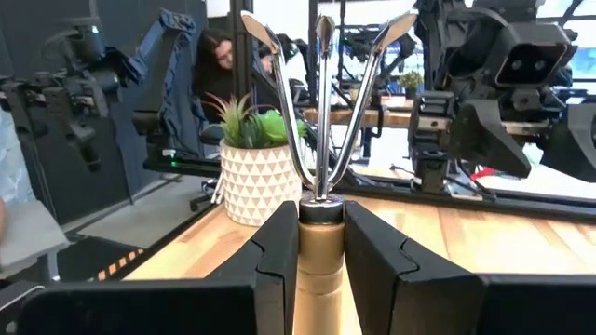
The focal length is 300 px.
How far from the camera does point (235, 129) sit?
459 mm

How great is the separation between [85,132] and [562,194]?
0.833m

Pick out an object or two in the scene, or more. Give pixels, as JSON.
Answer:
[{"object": "wooden-handled fork", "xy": [323, 112]}]

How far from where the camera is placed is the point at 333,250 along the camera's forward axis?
0.097 m

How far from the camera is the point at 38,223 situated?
23.67 inches

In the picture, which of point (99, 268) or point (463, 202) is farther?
point (99, 268)

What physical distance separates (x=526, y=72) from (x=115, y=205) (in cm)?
267.0

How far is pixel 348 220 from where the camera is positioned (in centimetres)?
9.1

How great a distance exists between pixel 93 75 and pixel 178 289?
60.0 centimetres

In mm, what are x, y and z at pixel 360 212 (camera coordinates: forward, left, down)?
(93, -20, 15)

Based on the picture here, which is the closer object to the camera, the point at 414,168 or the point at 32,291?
the point at 32,291

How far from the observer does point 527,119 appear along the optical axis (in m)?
0.277

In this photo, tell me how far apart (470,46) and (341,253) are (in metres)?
0.342

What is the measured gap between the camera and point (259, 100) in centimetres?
57.9

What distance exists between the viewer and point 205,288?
3.5cm

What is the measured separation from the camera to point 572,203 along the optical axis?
1.676ft

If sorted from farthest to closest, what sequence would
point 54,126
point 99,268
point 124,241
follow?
point 124,241, point 99,268, point 54,126

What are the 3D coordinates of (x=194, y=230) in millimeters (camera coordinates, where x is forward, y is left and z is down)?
(462, 156, 100)
